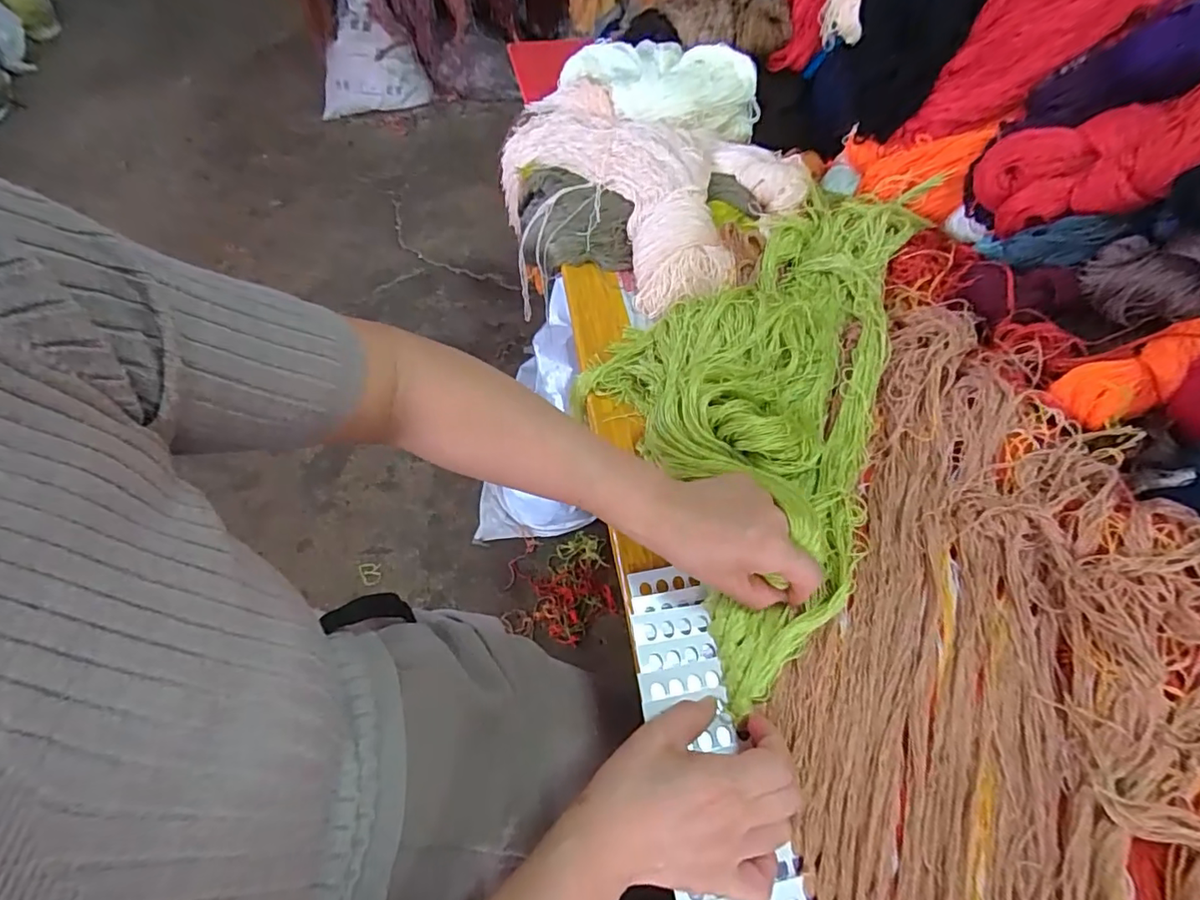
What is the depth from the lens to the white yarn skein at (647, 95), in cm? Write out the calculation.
Opposite edges: (563, 65), (759, 108)
Real size across the view ≈ 28.4 cm
Size in the image = √((759 − 563)² + (108 − 65)²) = 201 px
Focal length ≈ 560 px
Distance = focal length × real size ÷ size in the image = 560 × 28.4 ÷ 201 = 79.1 cm
